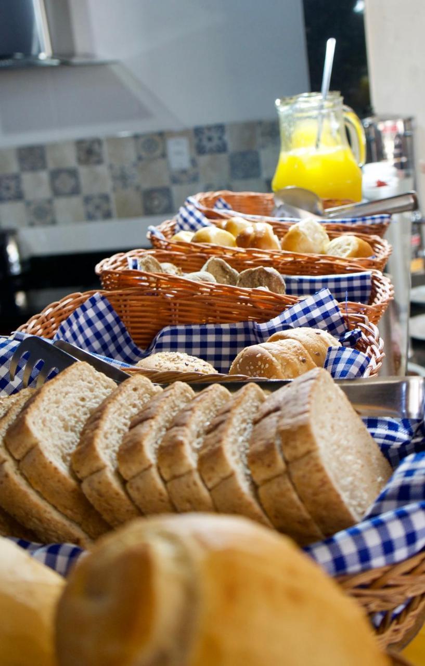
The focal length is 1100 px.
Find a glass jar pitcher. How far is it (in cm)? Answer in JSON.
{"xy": [320, 146], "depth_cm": 176.0}
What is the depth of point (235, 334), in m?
1.214
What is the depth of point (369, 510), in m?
0.811
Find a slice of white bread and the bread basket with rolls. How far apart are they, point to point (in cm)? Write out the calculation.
Slice of white bread: pixel (59, 439), depth ≈ 87.3 cm
Bread basket with rolls: pixel (284, 265), depth ≈ 136.2 cm
Gap in the image plane ≈ 27.0 cm
Depth gap = 136.2 − 87.3 = 48.9 cm
Distance = √(gap in the image plane² + depth gap²) = √(27.0² + 48.9²) = 55.9 cm
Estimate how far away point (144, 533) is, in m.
0.649
